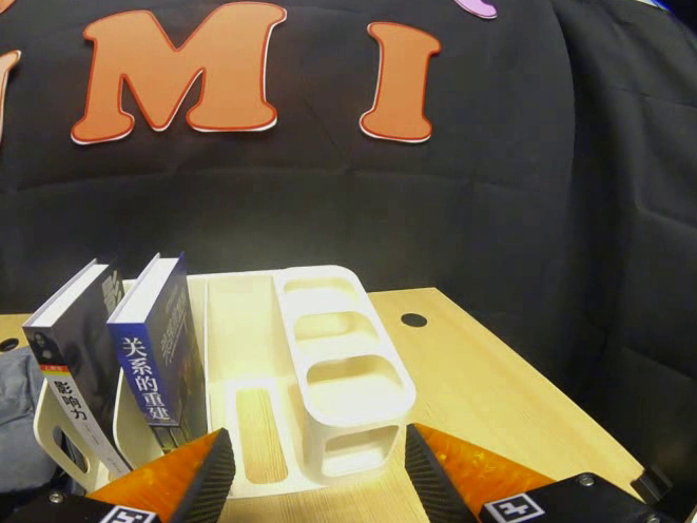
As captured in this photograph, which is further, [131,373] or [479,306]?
[479,306]

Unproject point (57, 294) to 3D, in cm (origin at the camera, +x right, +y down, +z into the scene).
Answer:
(-24.0, 2.5, 20.4)

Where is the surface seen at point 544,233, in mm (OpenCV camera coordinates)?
(550, -100, 833)

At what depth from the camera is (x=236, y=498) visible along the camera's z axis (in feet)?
0.817

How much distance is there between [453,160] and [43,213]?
822 millimetres

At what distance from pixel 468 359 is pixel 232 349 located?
1.300 ft

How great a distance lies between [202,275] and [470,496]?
37.7 cm

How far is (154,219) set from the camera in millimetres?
533

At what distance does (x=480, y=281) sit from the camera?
0.840 meters

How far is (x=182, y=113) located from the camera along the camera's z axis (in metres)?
0.454

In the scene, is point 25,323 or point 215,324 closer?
point 25,323

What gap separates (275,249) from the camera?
0.639 m

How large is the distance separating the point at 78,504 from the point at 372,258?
0.695 meters

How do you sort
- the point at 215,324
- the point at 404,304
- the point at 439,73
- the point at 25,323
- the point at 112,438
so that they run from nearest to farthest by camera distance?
the point at 25,323
the point at 112,438
the point at 215,324
the point at 439,73
the point at 404,304

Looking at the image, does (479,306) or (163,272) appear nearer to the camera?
(163,272)

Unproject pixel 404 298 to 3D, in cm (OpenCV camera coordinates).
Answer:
(12.9, 9.5, 76.6)

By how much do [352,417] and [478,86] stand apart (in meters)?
0.711

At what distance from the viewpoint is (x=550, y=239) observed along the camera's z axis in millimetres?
854

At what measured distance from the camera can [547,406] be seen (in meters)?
0.423

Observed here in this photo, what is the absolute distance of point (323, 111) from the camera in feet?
1.743

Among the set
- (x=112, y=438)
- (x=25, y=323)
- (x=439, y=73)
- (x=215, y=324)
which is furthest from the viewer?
(x=439, y=73)

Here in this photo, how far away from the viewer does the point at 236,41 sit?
1.369 feet

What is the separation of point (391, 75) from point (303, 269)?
1.439 feet
